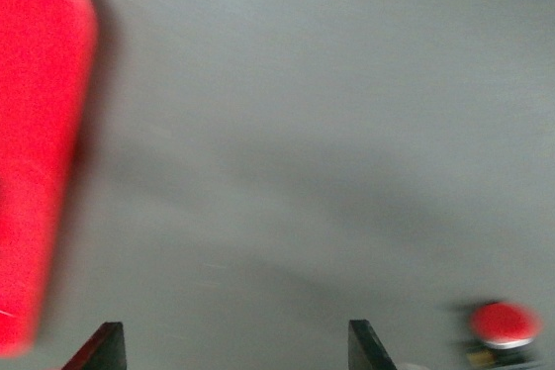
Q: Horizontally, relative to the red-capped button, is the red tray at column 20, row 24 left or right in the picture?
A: Left.
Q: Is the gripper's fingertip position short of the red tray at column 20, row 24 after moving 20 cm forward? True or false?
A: False.
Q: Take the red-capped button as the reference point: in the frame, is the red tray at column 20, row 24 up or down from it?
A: Up.
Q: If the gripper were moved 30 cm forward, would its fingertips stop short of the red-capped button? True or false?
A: False.
